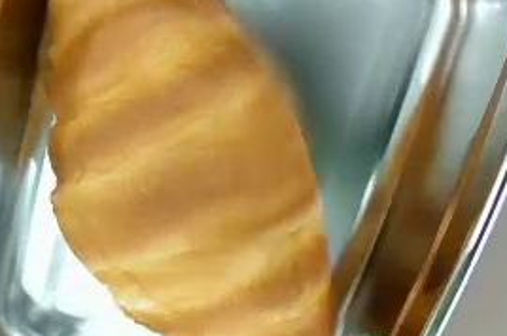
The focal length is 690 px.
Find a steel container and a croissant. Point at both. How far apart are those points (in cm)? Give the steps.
Steel container: pixel (468, 21), depth ≈ 16.5 cm
Croissant: pixel (184, 191), depth ≈ 15.9 cm
Offset in the image plane ≈ 8.5 cm
Depth offset = 16.5 − 15.9 = 0.6 cm
Straight-line distance = √(offset in the image plane² + depth offset²) = √(8.5² + 0.6²) = 8.5 cm
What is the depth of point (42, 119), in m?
0.200
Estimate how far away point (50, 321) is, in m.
0.224
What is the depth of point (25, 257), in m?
0.217
